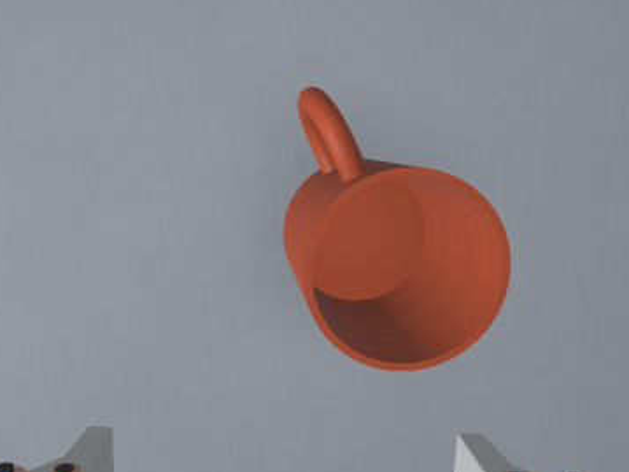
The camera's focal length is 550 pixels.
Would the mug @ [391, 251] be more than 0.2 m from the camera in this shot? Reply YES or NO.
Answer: YES
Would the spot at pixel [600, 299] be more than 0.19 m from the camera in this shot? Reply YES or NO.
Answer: YES
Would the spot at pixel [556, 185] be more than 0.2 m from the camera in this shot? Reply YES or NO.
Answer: YES
